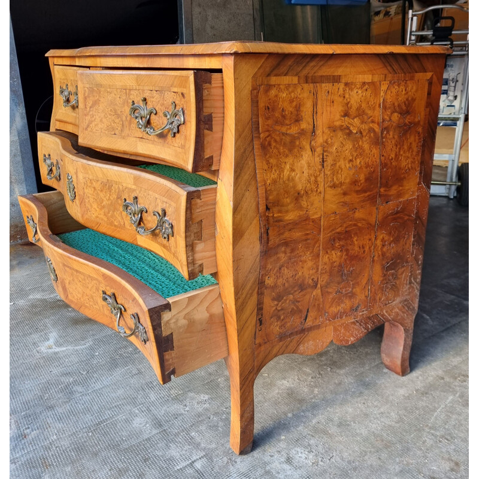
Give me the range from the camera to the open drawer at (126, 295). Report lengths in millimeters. The estimated depth of the open drawer at (126, 295) from the camera is 1547mm.
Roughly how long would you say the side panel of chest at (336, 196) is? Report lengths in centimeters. The object referred to as the side panel of chest at (336, 196) is roughly 56.8cm long.
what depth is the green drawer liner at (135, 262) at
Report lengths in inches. Seen from the camera, the green drawer liner at (135, 262) lies at a depth of 72.3in.
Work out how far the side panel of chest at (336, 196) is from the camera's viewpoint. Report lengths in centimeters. The distance between the lens and the side panel of chest at (336, 196) is 161.1cm.
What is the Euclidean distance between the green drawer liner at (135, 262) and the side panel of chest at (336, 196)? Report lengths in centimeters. Between the green drawer liner at (135, 262) and the side panel of chest at (336, 196), the distance is 55.7cm.
